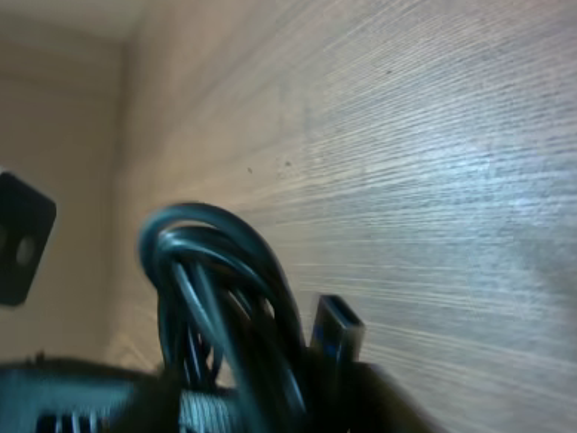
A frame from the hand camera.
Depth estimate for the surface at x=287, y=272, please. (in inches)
Looks like 14.4 inches.
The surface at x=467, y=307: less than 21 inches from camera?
yes
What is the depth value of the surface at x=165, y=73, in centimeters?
Somewhere near 67.8 centimeters.
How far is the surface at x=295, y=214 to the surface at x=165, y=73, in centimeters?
The distance is about 41.8 centimeters.
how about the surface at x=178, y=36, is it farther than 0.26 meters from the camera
yes
